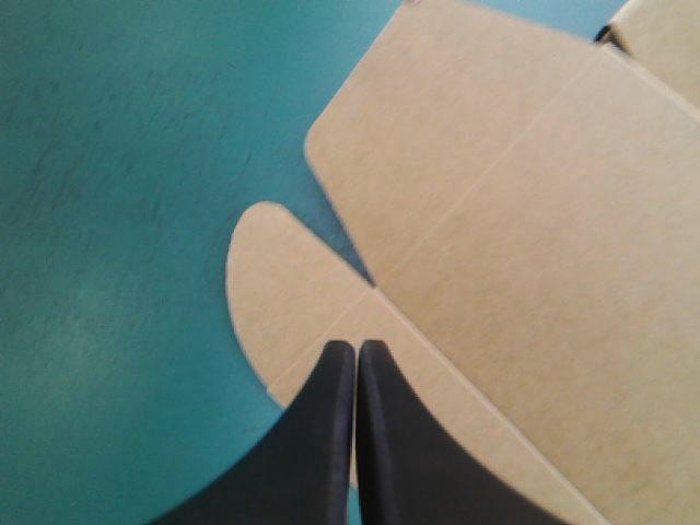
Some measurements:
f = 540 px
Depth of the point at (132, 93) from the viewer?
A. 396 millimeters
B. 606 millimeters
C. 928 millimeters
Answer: A. 396 millimeters
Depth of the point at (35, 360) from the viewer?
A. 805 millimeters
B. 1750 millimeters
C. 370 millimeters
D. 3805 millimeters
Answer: C. 370 millimeters
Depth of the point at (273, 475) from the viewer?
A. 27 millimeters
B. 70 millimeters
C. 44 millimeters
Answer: B. 70 millimeters
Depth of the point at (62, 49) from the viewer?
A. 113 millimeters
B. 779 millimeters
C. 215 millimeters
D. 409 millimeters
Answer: D. 409 millimeters
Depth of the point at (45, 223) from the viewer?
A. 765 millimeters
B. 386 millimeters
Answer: B. 386 millimeters
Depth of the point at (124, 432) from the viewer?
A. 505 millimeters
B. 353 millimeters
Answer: B. 353 millimeters
